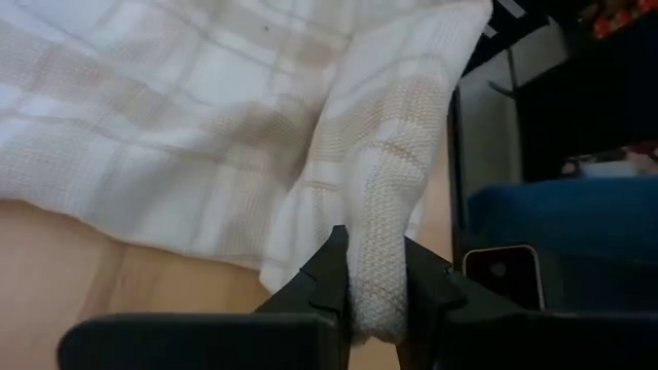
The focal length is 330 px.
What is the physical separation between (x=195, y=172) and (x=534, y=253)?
17.2cm

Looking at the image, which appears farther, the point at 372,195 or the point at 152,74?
the point at 152,74

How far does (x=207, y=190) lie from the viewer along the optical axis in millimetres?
148

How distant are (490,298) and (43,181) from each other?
14.6 centimetres

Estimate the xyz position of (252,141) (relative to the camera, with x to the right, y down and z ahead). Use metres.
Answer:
(-0.039, -0.024, 0.164)

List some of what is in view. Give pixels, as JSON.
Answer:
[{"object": "towel", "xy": [206, 134]}]

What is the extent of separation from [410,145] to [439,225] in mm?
128

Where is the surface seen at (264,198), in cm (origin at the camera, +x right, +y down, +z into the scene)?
(-3.2, 0.4, 15.8)

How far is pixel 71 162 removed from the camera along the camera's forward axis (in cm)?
12.2

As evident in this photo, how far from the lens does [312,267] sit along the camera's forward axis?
0.246 ft

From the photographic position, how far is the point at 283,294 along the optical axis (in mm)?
63

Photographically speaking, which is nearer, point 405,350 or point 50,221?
point 405,350

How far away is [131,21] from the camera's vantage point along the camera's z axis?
5.90 inches

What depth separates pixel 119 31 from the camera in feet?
0.48

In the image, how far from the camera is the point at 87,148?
0.13 meters

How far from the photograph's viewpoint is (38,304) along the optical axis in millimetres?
103

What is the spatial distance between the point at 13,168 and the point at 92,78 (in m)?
0.05
